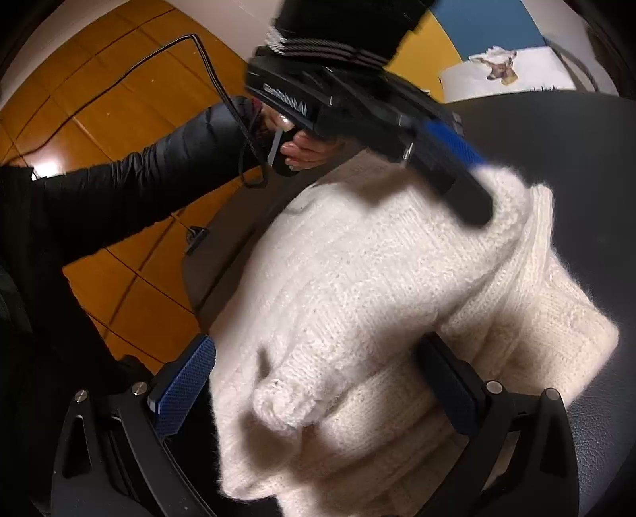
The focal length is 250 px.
Input: Tell me the distance from the camera to the surface at <115, 306>.
Output: around 101.6 centimetres
Input: What depth does the camera see the surface at <148, 240> at?
Output: around 110.5 centimetres
Input: Nearer to camera: the surface at <116, 269>, or the surface at <241, 76>?
Output: the surface at <116, 269>
Input: Please estimate how far the surface at <148, 240> lies from the surface at <115, 306>.
Output: around 42.9 centimetres
Input: Estimate the distance from the camera to the surface at <143, 315>.
Output: around 112.4 centimetres
Input: Depth estimate for the surface at <157, 275>, please.
Output: around 115.0 centimetres
